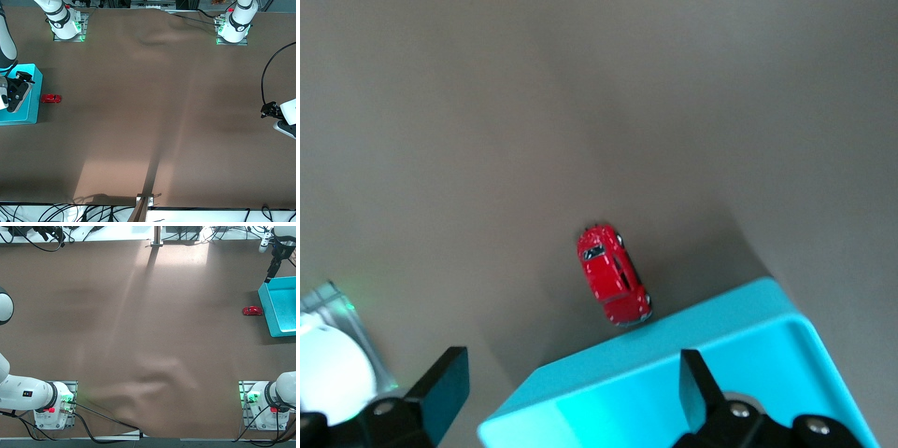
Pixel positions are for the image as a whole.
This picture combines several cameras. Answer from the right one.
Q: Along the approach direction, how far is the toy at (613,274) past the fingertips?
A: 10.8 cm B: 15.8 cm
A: B
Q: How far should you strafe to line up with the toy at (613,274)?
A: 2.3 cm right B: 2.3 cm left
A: A
